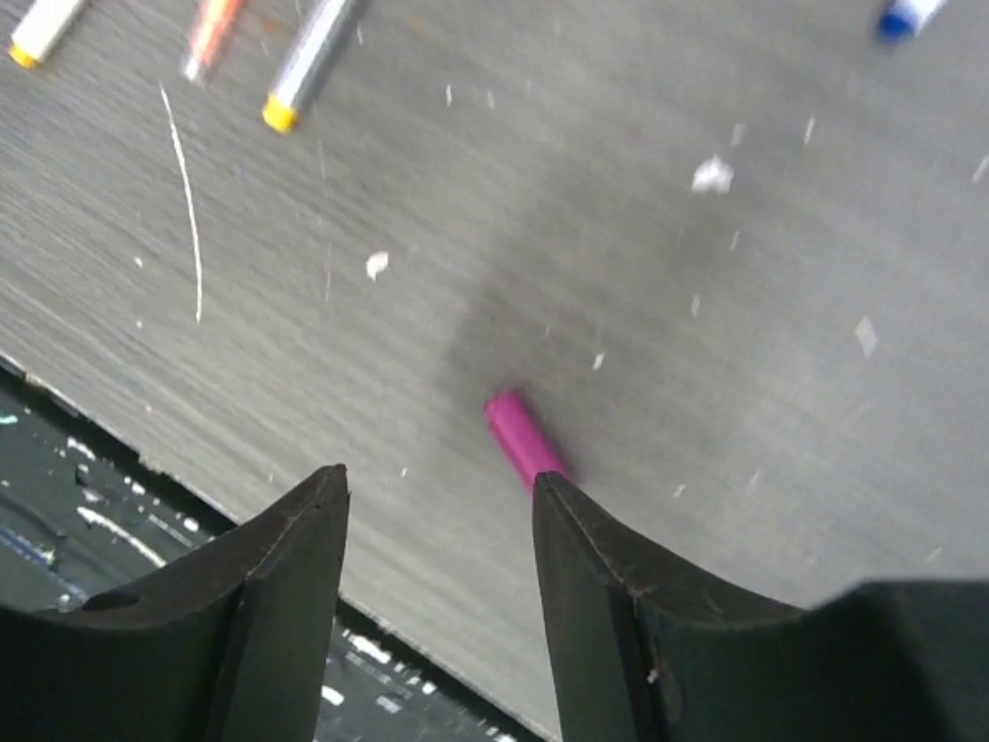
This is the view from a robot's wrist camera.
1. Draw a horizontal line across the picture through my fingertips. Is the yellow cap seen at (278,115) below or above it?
Above
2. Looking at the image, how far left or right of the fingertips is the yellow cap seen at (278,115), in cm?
5.2 cm left
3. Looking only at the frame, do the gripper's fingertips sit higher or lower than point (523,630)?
Higher
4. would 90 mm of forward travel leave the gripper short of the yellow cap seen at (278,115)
Yes
